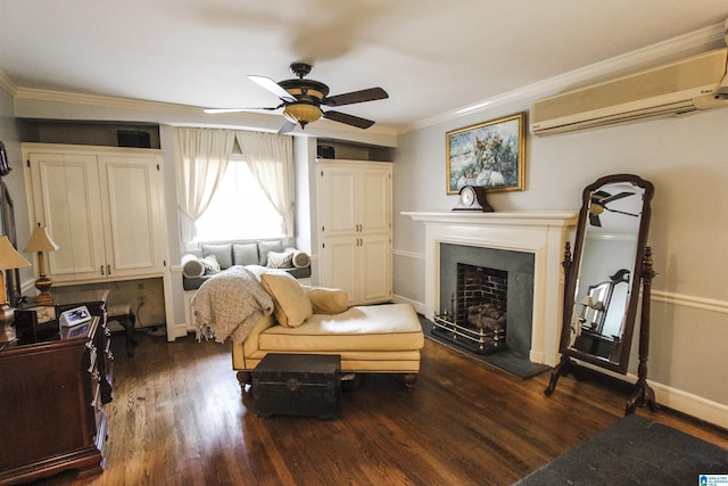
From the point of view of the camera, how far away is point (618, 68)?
107 inches

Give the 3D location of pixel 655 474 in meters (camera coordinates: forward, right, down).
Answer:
(1.34, 1.05, 0.83)

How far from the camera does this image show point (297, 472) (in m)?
2.02

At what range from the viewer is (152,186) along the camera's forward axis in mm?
3900

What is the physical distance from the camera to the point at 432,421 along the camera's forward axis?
2.49 metres

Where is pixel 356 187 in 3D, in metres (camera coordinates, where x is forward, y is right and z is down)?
(5.01, -0.10, -0.75)

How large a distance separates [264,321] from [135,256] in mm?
1959

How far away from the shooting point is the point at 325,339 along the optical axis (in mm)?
2832

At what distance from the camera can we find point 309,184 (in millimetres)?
4707

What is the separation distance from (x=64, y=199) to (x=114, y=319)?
1.24m

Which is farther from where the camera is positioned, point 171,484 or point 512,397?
point 512,397

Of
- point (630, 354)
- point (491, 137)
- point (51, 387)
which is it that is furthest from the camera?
point (491, 137)

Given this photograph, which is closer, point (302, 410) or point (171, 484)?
point (171, 484)

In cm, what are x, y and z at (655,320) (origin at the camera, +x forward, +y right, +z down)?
(266, 209, 55)

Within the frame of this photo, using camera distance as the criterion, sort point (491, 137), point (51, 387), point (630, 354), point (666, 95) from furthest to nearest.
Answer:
point (491, 137)
point (630, 354)
point (666, 95)
point (51, 387)

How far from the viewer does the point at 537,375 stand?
10.3ft

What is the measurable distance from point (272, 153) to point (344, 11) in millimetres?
3097

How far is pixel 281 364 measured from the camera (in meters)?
2.58

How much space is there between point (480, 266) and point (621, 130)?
177 cm

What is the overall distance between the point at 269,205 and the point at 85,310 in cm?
285

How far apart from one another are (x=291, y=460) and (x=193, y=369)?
5.45ft

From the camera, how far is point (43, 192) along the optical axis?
3455mm

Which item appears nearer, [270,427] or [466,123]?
[270,427]
